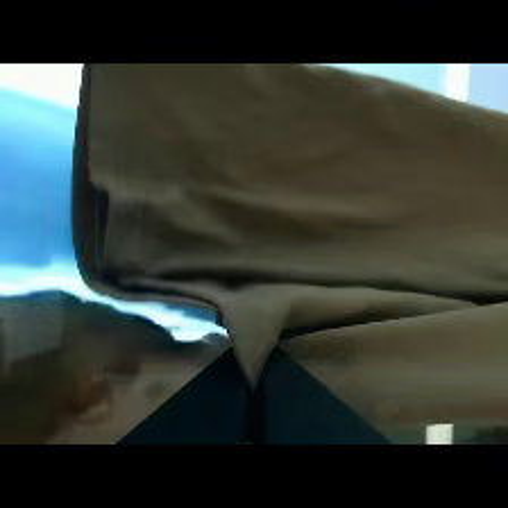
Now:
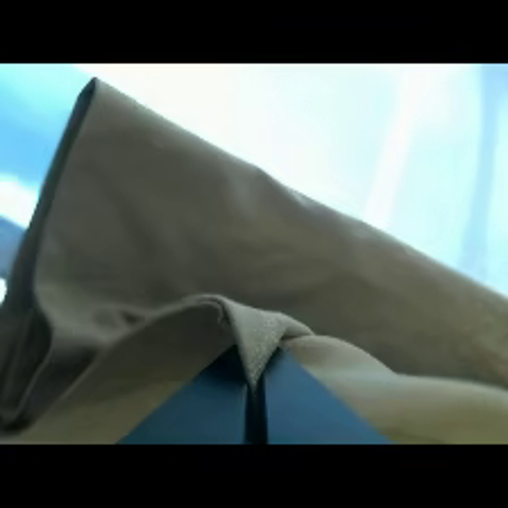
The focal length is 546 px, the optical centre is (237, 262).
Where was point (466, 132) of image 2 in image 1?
out of view
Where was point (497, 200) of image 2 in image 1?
out of view
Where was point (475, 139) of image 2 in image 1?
out of view
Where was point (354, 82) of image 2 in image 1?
out of view
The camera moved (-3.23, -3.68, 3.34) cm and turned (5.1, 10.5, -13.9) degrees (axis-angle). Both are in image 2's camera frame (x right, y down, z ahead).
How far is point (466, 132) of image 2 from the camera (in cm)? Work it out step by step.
Match in image 1: out of view, so can't triangulate
Estimated depth: about 47.3 cm
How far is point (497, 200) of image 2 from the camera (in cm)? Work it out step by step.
Match in image 1: out of view, so can't triangulate
Estimated depth: about 49.2 cm
